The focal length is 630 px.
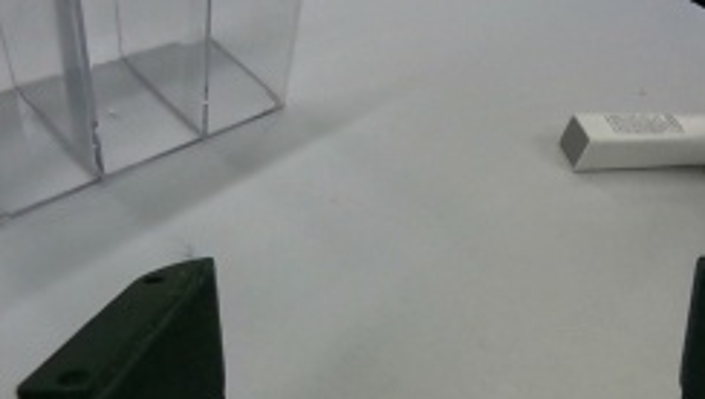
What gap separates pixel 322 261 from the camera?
0.714 ft

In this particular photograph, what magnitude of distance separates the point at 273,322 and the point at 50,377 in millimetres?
133

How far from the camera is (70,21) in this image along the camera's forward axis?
0.577 ft

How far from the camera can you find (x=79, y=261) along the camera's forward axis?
200 millimetres

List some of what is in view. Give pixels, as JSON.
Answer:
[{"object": "clear box", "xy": [82, 44]}]

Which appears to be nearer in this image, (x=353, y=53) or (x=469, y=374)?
(x=469, y=374)

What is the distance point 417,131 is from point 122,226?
5.09 inches

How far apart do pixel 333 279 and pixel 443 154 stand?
3.42 inches

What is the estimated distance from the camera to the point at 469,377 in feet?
0.639

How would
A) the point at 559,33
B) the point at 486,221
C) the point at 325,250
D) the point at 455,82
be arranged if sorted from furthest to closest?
the point at 559,33 > the point at 455,82 > the point at 486,221 > the point at 325,250

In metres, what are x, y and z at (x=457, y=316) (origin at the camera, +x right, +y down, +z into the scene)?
(0.036, 0.040, 0.211)

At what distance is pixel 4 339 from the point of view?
0.177 m

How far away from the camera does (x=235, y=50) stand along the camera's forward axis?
0.227 m

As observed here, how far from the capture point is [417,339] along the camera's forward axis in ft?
0.662

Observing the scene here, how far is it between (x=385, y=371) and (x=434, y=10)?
23.3cm

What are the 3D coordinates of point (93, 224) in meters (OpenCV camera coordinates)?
(-0.084, 0.008, 0.211)

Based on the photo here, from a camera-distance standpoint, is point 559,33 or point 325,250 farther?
point 559,33

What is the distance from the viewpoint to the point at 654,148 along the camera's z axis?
0.909 ft
